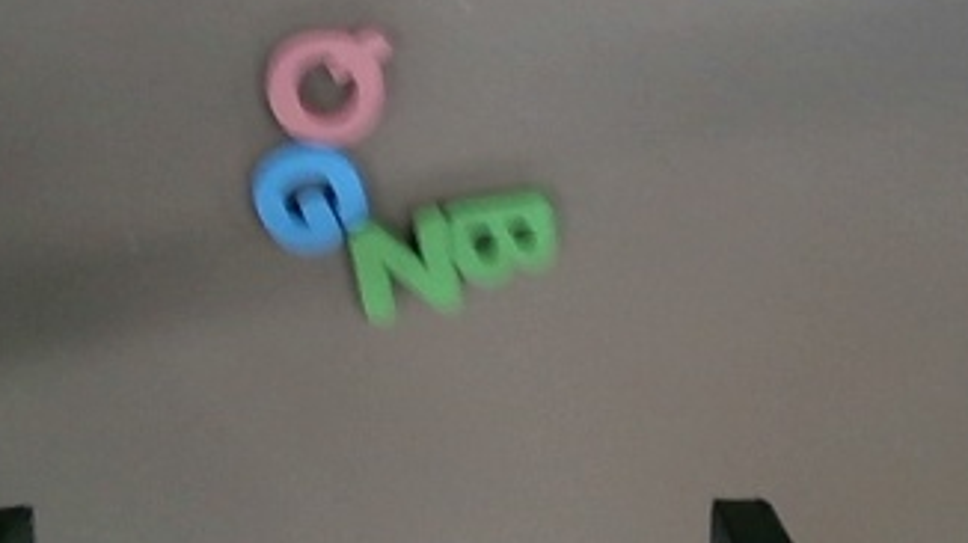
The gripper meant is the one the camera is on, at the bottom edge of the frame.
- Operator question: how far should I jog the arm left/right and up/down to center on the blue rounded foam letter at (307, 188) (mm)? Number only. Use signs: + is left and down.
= +30, -14
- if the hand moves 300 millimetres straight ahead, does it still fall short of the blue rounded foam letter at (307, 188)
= no
